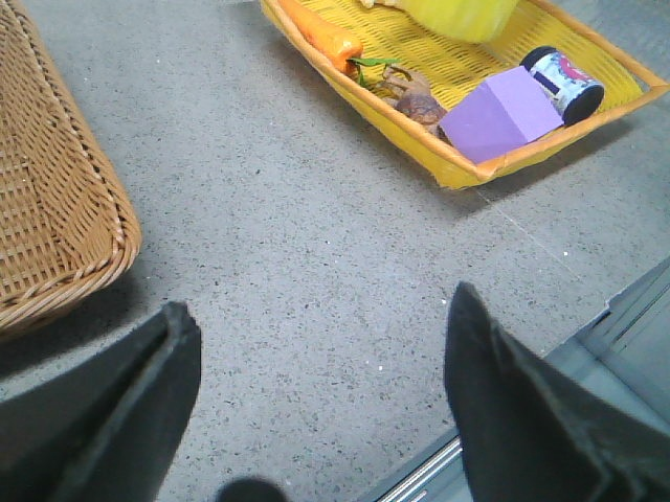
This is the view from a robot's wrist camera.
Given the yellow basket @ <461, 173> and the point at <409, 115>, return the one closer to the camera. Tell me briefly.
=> Pretty sure it's the yellow basket @ <461, 173>.
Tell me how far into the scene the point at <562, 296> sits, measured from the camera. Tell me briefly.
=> Somewhere near 37.2 cm.
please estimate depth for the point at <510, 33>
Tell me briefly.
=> Close to 59.0 cm.
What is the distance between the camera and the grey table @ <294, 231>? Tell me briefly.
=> 38.3 cm.
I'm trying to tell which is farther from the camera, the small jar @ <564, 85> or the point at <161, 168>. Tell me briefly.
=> I think the small jar @ <564, 85>.
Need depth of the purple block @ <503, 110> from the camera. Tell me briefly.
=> Around 39.3 cm.
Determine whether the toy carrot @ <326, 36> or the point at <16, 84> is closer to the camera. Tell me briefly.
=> It's the point at <16, 84>.
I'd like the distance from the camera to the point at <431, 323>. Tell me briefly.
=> About 34.2 cm.
